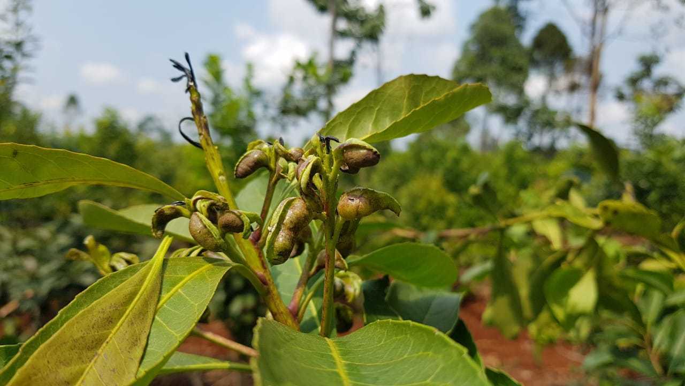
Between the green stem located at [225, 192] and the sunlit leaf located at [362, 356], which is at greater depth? The green stem.
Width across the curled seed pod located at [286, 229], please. ~0.9 centimeters.
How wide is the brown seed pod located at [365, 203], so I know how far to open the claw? ~0.8 centimeters.
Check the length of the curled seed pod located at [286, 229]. ~2.1 centimeters.
